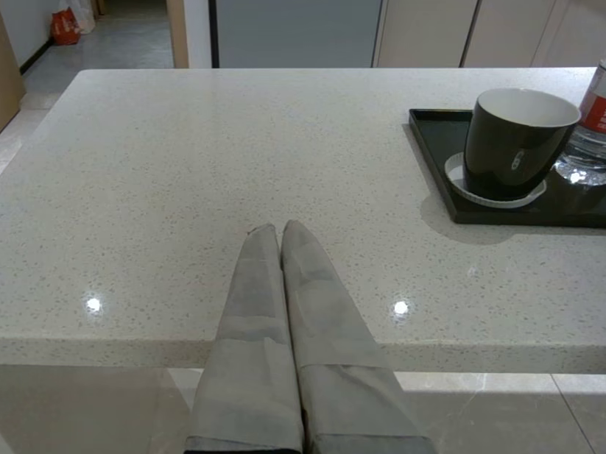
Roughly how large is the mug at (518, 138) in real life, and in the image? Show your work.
Actual span ≈ 11.4 cm
Opposite edges: (500, 199), (533, 90)
Span in pixels = √((533 − 500)² + (199 − 90)²) = 114 px
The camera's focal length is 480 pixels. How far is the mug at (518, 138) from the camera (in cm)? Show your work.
Distance = focal length × actual span ÷ span in pixels = 480 × 11.4 ÷ 114 = 48.0 cm
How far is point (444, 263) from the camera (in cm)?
44.4
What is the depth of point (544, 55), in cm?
187.2
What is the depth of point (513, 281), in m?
0.426
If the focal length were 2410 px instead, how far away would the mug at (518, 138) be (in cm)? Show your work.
Distance = focal length × actual span ÷ span in pixels = 2410 × 11.4 ÷ 114 = 241.0 cm
